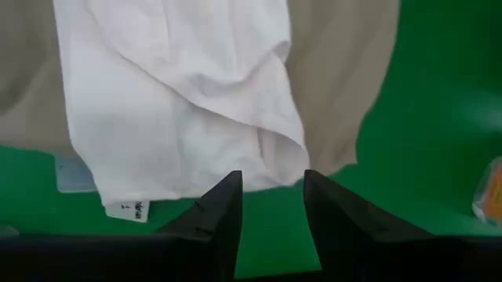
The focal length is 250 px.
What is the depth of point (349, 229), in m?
0.072
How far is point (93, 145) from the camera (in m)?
0.142
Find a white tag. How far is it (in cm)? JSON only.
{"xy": [129, 211], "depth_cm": 23.2}
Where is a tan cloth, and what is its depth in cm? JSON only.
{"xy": [343, 28], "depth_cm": 16.4}
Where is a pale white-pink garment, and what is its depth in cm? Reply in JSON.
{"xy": [182, 113], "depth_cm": 14.5}
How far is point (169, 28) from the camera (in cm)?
14.1
